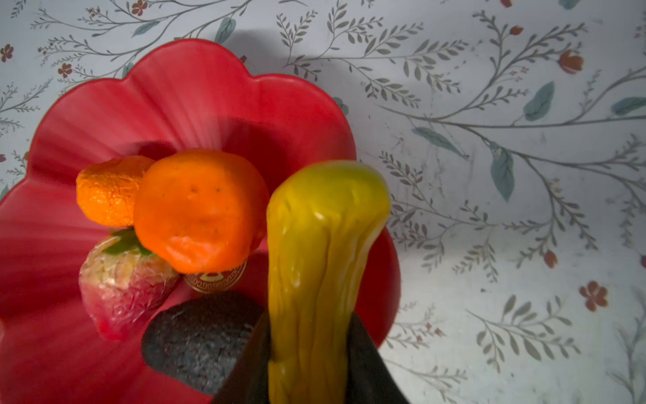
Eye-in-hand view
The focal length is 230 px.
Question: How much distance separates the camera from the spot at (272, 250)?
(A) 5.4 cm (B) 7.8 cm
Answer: B

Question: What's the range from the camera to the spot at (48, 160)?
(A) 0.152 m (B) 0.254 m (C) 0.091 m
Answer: A

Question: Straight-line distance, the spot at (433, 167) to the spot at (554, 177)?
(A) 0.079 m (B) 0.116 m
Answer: A

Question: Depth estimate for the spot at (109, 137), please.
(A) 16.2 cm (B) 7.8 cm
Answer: A

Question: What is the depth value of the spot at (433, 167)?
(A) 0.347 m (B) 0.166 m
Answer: B

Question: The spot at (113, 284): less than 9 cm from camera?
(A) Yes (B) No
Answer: B

